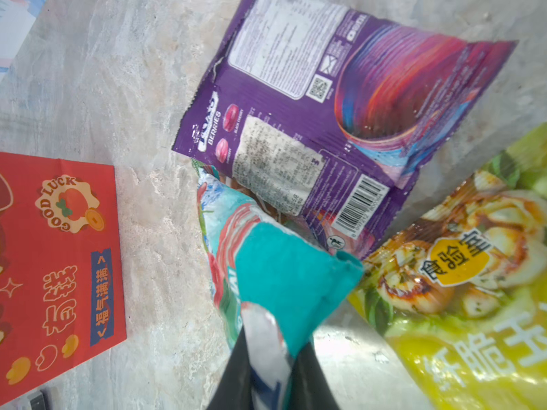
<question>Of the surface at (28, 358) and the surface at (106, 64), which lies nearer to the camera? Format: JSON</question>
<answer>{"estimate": "surface at (28, 358)"}</answer>
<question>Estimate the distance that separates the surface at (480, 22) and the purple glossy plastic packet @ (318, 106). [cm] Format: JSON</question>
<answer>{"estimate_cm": 9.5}</answer>
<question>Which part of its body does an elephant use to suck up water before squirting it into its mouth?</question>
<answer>An elephant uses its trunk to suck up water.</answer>
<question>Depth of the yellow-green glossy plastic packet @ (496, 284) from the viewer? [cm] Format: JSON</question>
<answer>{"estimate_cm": 10.6}</answer>
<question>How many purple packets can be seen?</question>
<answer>There is one purple packet.</answer>
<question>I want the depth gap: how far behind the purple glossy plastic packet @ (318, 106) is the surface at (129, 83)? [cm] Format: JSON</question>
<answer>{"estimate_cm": 14.0}</answer>
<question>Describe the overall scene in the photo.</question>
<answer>Several colourful packages lie on a pale, mottled surface, including a purple one, a yellow-green one and a red one with Chinese writing. A dark gripper reaches in from the bottom, where a teal, white and red wrapper sits at its tips.</answer>
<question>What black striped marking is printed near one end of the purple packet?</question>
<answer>A barcode</answer>
